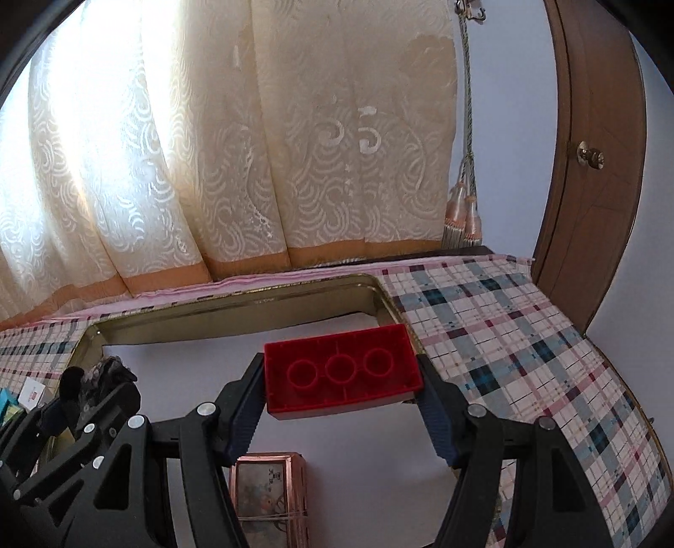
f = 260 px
I need to know: is the spot at pixel (313, 406) nearer the camera than the spot at pixel (423, 206) is?
=> Yes.
Which is nearer in depth, the spot at pixel (501, 168) or the spot at pixel (417, 439)?
=> Comparing how far the spot at pixel (501, 168) and the spot at pixel (417, 439) are from the camera, the nearer is the spot at pixel (417, 439).
How far is the spot at pixel (296, 165) from me, looking through this camera in cm?
=> The z-distance from the camera to the spot at pixel (296, 165) is 23.5 cm.
Pick the nearer of the spot at pixel (428, 270) and the spot at pixel (545, 271).
=> Comparing the spot at pixel (428, 270) and the spot at pixel (545, 271), the smaller distance from the camera belongs to the spot at pixel (428, 270).
From the spot at pixel (545, 271), how far is the spot at pixel (417, 439) in cm?
=> The 3D distance between the spot at pixel (545, 271) and the spot at pixel (417, 439) comes to 63.1 cm.
Now find how far the spot at pixel (296, 165) is from the spot at pixel (423, 206). In cm, please.
=> The distance separating the spot at pixel (423, 206) and the spot at pixel (296, 165) is roughly 16.0 cm.
